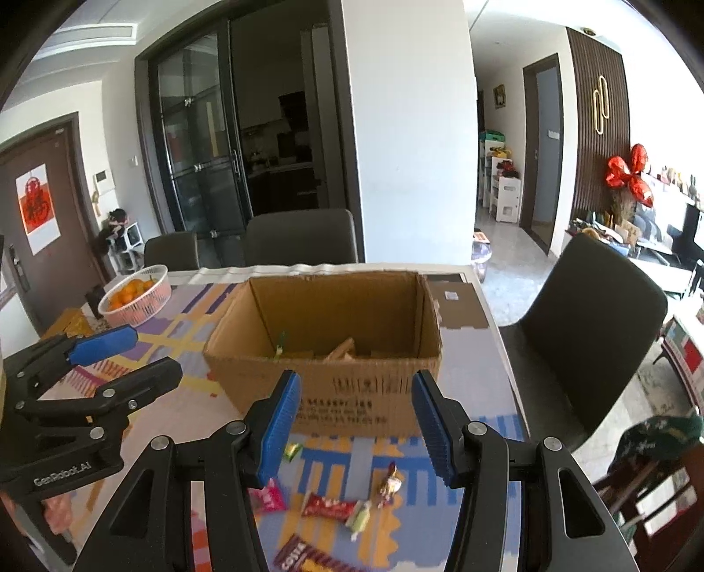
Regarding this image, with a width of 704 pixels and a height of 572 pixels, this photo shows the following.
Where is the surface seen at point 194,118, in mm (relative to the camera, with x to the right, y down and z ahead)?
(-1064, -1214, 1233)

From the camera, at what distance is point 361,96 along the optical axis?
100.8 cm

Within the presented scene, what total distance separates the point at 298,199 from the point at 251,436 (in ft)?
11.86

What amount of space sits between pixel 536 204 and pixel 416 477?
3612mm

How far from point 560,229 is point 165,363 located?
2770 mm

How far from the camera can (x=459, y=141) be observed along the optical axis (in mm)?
1063

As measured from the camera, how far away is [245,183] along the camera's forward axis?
1.47m

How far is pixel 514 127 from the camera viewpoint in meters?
2.55

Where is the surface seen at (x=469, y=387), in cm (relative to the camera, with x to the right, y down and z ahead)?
(16.2, 12.1, 35.1)

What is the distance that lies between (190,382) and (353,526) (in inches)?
13.90

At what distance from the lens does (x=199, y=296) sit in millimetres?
638

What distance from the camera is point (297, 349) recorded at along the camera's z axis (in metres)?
0.42

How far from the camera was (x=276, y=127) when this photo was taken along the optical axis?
3.00 metres

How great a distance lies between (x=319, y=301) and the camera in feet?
1.18

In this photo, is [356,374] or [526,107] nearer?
[356,374]

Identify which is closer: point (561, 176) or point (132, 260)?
point (132, 260)

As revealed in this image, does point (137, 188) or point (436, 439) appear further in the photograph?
point (137, 188)
